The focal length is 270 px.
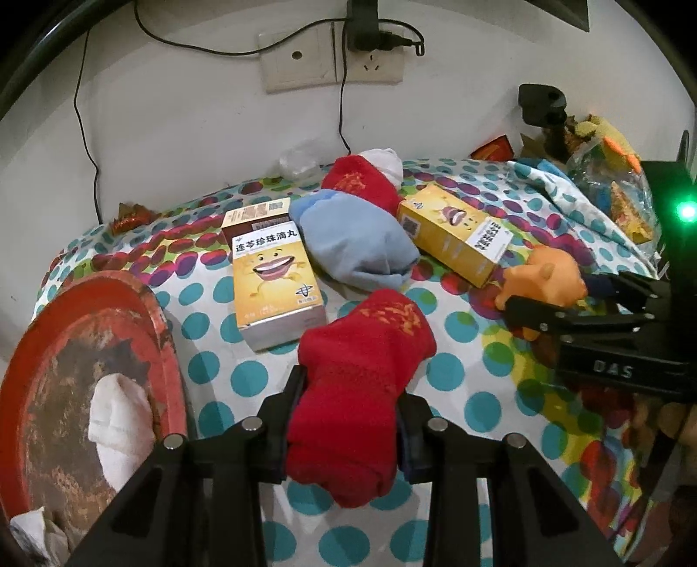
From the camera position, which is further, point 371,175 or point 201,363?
point 371,175

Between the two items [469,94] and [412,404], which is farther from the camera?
[469,94]

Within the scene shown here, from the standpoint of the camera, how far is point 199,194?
30.0 centimetres

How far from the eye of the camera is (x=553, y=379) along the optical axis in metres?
0.13

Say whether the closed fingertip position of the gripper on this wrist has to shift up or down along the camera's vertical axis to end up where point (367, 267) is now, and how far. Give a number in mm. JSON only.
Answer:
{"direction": "up", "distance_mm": 54}

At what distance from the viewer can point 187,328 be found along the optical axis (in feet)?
0.56

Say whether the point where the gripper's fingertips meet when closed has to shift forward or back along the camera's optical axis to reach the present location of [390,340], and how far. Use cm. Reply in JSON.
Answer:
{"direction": "back", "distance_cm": 2.9}

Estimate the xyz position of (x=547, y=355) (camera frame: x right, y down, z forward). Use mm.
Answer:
(140, 38, 142)

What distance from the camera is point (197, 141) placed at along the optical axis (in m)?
0.25

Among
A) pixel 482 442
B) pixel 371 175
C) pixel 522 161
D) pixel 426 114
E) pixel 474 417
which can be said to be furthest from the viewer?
pixel 522 161

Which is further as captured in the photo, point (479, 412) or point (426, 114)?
point (426, 114)

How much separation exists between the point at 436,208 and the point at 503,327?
0.10 meters

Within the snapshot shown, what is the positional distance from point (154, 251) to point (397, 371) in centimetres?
27.3

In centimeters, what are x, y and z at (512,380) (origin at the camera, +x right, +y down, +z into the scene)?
(10.4, 4.9, 13.6)

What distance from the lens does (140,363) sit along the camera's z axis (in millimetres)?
151

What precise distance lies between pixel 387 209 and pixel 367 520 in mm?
202

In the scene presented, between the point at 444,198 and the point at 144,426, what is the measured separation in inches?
10.35

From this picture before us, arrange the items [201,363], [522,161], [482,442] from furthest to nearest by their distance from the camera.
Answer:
[522,161] → [201,363] → [482,442]

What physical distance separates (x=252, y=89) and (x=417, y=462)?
348mm

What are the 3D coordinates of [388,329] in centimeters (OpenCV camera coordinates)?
(1.8, 1.1, 10.5)

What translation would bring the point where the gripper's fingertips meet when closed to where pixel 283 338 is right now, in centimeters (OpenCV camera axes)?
(-3.6, -1.3, 2.4)

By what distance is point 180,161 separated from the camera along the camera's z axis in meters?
0.26

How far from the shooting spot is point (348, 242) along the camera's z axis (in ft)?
0.51

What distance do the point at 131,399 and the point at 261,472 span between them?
11.0cm

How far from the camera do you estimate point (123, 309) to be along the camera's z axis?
18.1 centimetres

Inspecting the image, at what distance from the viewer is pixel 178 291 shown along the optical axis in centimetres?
19.5

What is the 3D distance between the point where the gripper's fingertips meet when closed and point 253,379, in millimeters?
57
